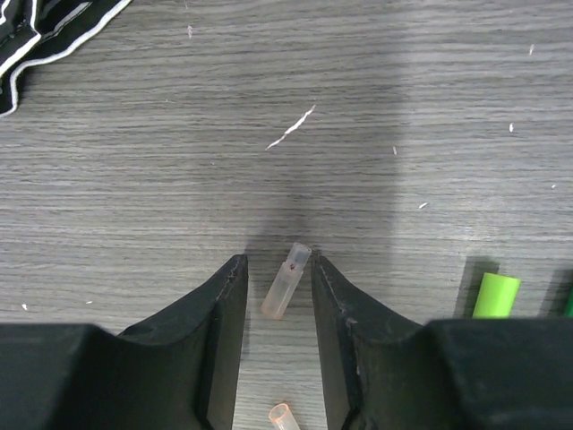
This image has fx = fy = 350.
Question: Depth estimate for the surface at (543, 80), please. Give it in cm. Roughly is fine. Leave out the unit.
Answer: 13

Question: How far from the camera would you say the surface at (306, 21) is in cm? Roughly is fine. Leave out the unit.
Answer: 13

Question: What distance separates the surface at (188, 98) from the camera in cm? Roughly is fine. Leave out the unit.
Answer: 14

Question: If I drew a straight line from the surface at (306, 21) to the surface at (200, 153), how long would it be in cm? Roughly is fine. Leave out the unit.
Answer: 7

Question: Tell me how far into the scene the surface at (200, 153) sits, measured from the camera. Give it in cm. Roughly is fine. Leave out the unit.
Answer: 15

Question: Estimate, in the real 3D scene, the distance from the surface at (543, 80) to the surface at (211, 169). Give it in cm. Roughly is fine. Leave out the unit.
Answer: 13

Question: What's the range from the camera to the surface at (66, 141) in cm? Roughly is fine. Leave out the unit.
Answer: 16

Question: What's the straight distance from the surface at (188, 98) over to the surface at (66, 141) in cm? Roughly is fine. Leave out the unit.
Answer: 6

